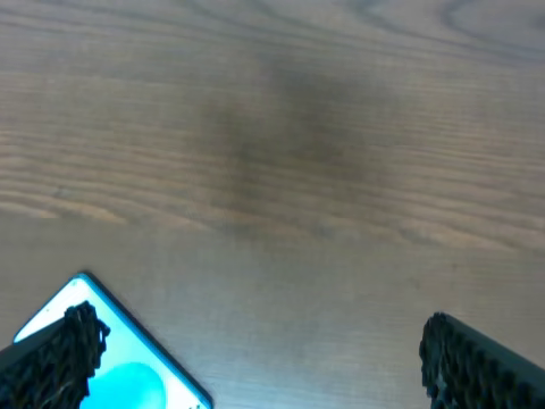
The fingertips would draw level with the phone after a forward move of 12.3 cm.
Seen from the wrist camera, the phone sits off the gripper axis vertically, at 17.5 cm down.
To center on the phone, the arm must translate left.
